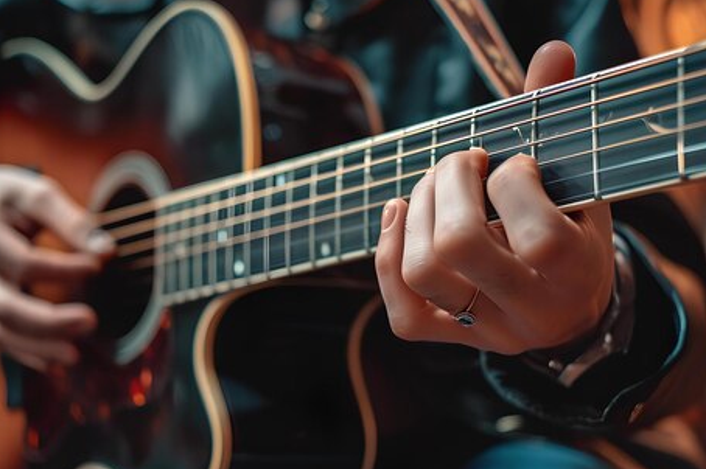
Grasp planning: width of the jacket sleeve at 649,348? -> 14.5 cm
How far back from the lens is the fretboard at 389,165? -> 83.8 cm
